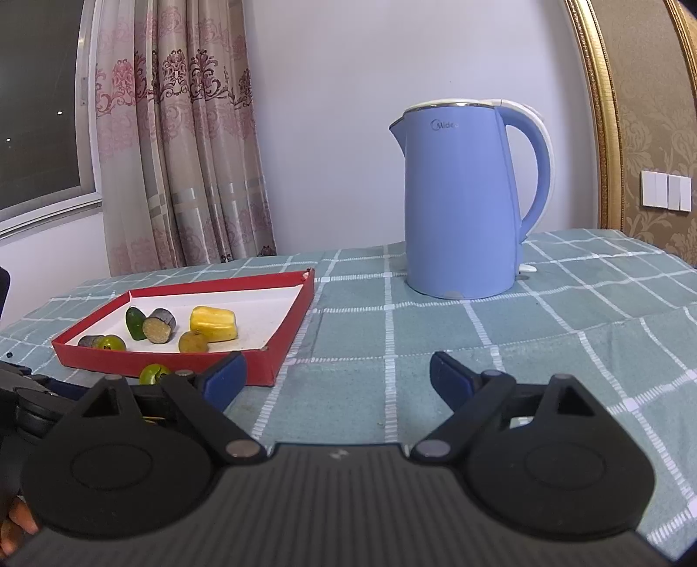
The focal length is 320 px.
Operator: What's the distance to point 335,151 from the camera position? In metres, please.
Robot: 1.19 metres
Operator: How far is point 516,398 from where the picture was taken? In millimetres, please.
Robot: 77 millimetres
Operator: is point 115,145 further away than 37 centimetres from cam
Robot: yes
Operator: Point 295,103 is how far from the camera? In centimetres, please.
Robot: 118 centimetres
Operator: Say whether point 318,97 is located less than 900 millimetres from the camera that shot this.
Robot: no
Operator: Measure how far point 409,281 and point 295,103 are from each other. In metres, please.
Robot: 1.07 metres
